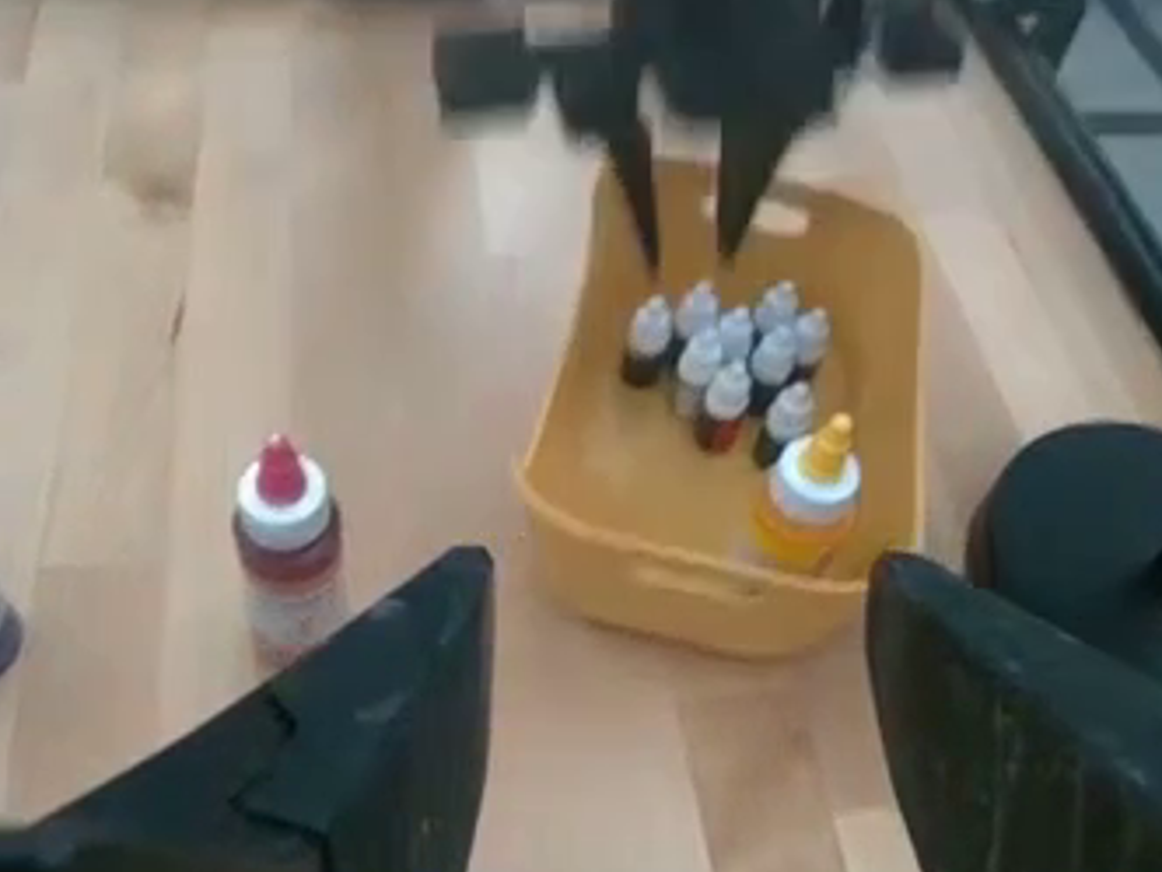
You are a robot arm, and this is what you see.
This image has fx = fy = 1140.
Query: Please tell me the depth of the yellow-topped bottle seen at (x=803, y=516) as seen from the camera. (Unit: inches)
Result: 14.8 inches, roughly.
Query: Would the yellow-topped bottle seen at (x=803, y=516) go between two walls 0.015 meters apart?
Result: nope
